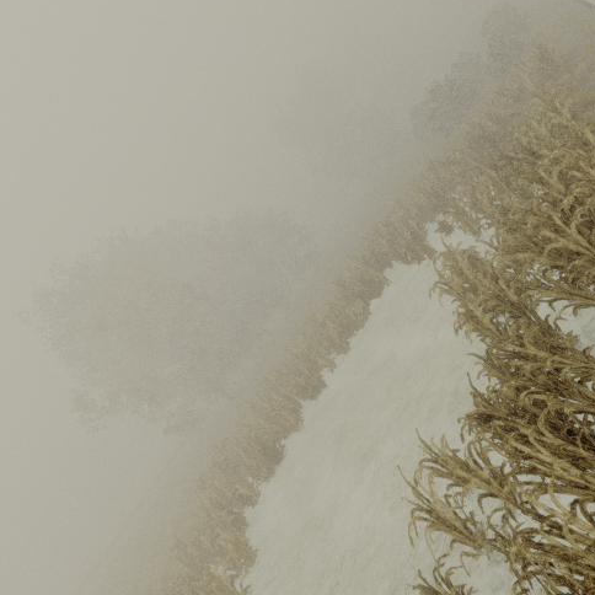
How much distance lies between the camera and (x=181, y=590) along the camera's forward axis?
11.4 m

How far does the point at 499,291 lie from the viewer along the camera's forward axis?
823cm

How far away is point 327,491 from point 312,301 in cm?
2296

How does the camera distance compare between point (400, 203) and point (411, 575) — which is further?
point (400, 203)

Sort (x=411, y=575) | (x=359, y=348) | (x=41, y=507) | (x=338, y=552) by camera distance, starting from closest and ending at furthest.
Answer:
1. (x=411, y=575)
2. (x=338, y=552)
3. (x=359, y=348)
4. (x=41, y=507)

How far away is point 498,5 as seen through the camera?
30.4 metres

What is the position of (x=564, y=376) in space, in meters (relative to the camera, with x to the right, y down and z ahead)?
(3.24, 0.95, 4.75)

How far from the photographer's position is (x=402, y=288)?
1778 centimetres

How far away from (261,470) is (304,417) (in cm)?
330

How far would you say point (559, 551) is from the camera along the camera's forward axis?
12.4 ft

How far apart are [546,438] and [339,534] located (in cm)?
695

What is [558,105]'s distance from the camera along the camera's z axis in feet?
31.5

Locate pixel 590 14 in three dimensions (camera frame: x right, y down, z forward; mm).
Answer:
(13891, -13451, 17779)

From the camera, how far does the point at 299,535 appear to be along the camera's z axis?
1184cm

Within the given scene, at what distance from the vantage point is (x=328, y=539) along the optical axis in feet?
34.2

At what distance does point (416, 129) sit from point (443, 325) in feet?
102

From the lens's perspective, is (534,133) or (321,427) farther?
(321,427)

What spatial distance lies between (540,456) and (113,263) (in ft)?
105

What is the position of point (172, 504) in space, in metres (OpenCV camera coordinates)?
(-8.31, 13.74, 27.07)

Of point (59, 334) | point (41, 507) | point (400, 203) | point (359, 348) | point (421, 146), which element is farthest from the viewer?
point (41, 507)

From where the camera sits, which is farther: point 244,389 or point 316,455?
point 244,389
